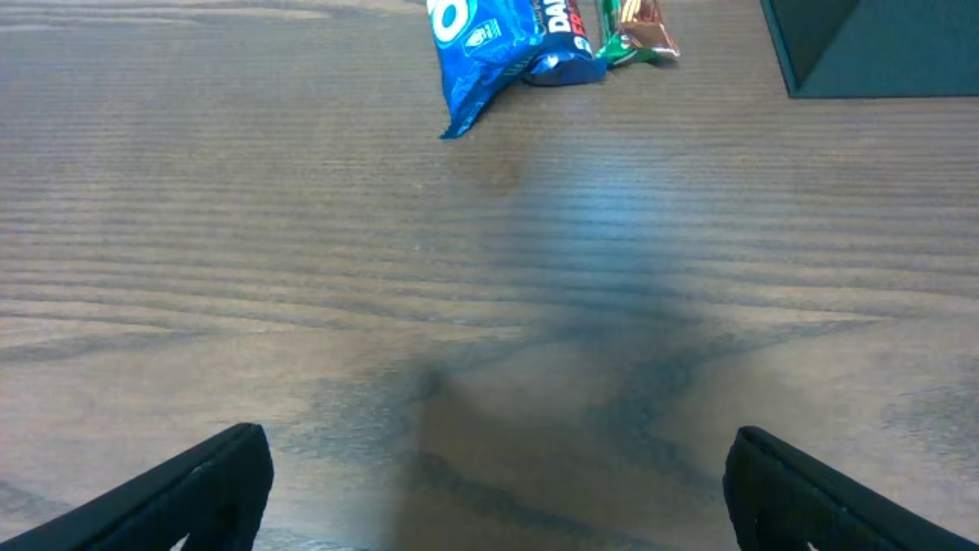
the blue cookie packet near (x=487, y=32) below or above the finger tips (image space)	above
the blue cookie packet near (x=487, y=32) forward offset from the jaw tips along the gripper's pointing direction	0.148 metres
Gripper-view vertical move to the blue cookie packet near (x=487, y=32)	up
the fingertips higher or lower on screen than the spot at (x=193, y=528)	higher
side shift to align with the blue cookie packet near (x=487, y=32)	left by 0.002 metres
